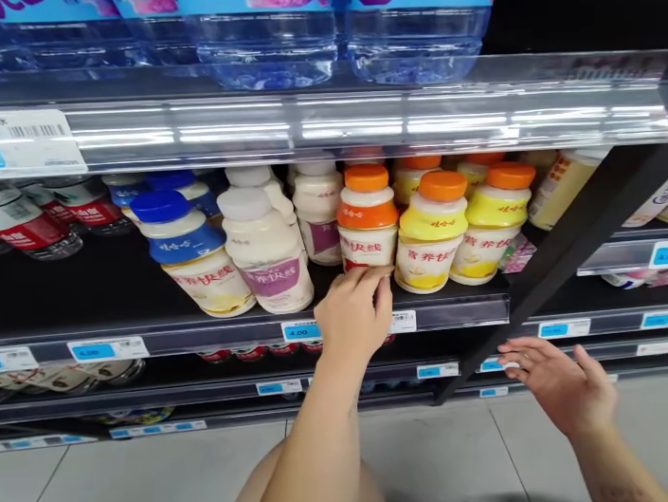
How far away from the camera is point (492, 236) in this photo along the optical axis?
0.299 m

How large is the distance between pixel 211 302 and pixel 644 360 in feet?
4.044

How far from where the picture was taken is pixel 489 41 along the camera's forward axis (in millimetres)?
257

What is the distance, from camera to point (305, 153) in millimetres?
164

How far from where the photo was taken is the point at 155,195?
0.255 metres

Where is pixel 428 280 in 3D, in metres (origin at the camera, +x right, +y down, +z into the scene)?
(0.110, 0.045, 0.345)

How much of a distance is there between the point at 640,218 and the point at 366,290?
286 mm

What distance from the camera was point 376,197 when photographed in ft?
0.917

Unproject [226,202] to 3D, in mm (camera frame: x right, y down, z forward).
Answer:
(-85, -51, 247)

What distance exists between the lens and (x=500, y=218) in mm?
286

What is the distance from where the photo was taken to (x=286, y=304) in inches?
13.82

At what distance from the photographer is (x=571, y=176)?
23.4cm

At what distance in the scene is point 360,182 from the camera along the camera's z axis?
0.267 meters

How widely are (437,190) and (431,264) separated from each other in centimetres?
11.2

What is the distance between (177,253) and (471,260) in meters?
0.304

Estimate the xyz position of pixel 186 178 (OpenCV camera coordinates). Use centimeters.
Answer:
(-14.5, -9.6, 30.7)
